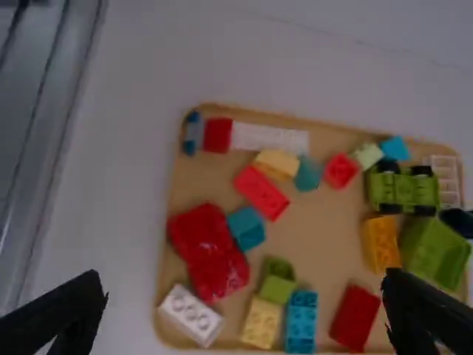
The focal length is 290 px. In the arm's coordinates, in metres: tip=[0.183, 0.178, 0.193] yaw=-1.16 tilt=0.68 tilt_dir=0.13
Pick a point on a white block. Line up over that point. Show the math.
White block: pixel (190, 315)
Spot straight below the gripper: (200, 252)
Error right in the picture ~ -0.008 m
Error up in the picture ~ -0.063 m
Picture right, in the arm's axes = (cos(yaw), sin(yaw)) = (cos(-1.16), sin(-1.16)) = (0.399, -0.917)
Picture up, in the arm's axes = (-sin(yaw), cos(yaw)) = (0.917, 0.399)
Move = error right * picture right + error up * picture up = -0.008 * (0.399, -0.917) + (-0.063) * (0.917, 0.399) = (-0.061, -0.018) m
New position = tip + move = (0.183, 0.178) + (-0.061, -0.018) = (0.122, 0.160) m
Distance to move = sqrt((-0.061)**2 + (-0.018)**2) = 0.064 m
Lined up before moving (within 0.02 m)? 0.064 >= 0.02, so no
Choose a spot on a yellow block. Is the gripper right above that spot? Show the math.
Yellow block: pixel (261, 321)
Spot straight below the gripper: (200, 252)
Error right in the picture ~ 0.065 m
Error up in the picture ~ -0.072 m
Picture right, in the arm's axes = (cos(yaw), sin(yaw)) = (cos(-1.16), sin(-1.16)) = (0.399, -0.917)
Picture up, in the arm's axes = (-sin(yaw), cos(yaw)) = (0.917, 0.399)
Move = error right * picture right + error up * picture up = 0.065 * (0.399, -0.917) + (-0.072) * (0.917, 0.399) = (-0.040, -0.088) m
New position = tip + move = (0.183, 0.178) + (-0.040, -0.088) = (0.143, 0.090) m
Distance to move = sqrt((-0.040)**2 + (-0.088)**2) = 0.097 m
Lined up (within 0.02 m)? 0.097 >= 0.02, so no
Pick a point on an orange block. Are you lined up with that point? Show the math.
Orange block: pixel (382, 243)
Spot straight below the gripper: (200, 252)
Error right in the picture ~ 0.211 m
Error up in the picture ~ 0.005 m
Picture right, in the arm's axes = (cos(yaw), sin(yaw)) = (cos(-1.16), sin(-1.16)) = (0.399, -0.917)
Picture up, in the arm's axes = (-sin(yaw), cos(yaw)) = (0.917, 0.399)
Move = error right * picture right + error up * picture up = 0.211 * (0.399, -0.917) + 0.005 * (0.917, 0.399) = (0.089, -0.191) m
New position = tip + move = (0.183, 0.178) + (0.089, -0.191) = (0.272, -0.013) m
Distance to move = sqrt(0.089**2 + (-0.191)**2) = 0.211 m
Lined up (within 0.02 m)? 0.211 >= 0.02, so no
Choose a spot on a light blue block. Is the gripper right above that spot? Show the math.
Light blue block: pixel (301, 321)
Spot straight below the gripper: (200, 252)
Error right in the picture ~ 0.108 m
Error up in the picture ~ -0.073 m
Picture right, in the arm's axes = (cos(yaw), sin(yaw)) = (cos(-1.16), sin(-1.16)) = (0.399, -0.917)
Picture up, in the arm's axes = (-sin(yaw), cos(yaw)) = (0.917, 0.399)
Move = error right * picture right + error up * picture up = 0.108 * (0.399, -0.917) + (-0.073) * (0.917, 0.399) = (-0.024, -0.128) m
New position = tip + move = (0.183, 0.178) + (-0.024, -0.128) = (0.159, 0.050) m
Distance to move = sqrt((-0.024)**2 + (-0.128)**2) = 0.130 m
Lined up (within 0.02 m)? 0.130 >= 0.02, so no
